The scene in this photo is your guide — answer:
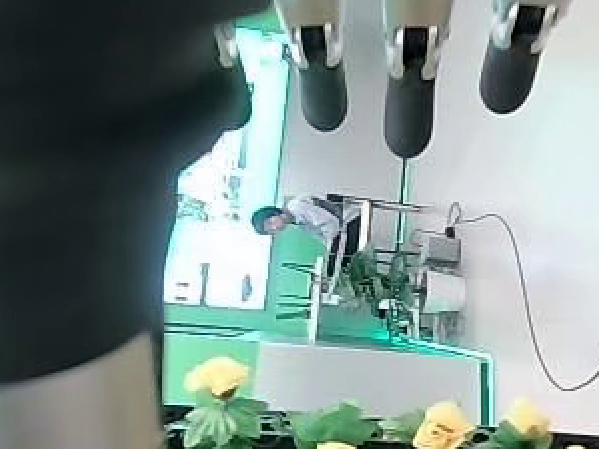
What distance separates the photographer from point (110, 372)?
0.231 ft

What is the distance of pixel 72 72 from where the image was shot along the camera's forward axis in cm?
5.4

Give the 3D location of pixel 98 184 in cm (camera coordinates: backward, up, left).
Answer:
(-5.9, 0.4, 1.8)

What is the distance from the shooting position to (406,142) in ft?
0.69

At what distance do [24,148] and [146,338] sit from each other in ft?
0.09

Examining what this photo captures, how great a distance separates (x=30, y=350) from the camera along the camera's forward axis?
6.5 cm

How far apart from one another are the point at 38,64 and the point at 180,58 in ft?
0.04

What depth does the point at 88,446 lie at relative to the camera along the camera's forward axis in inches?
2.87

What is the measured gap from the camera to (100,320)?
6.7 cm

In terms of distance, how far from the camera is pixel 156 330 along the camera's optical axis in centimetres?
7.4

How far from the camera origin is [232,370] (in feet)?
1.47

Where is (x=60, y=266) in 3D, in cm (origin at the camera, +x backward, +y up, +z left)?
(-6.1, -0.4, 2.3)

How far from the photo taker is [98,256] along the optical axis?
2.49 inches

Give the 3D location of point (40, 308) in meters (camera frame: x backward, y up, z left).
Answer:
(-0.063, -0.008, 0.025)
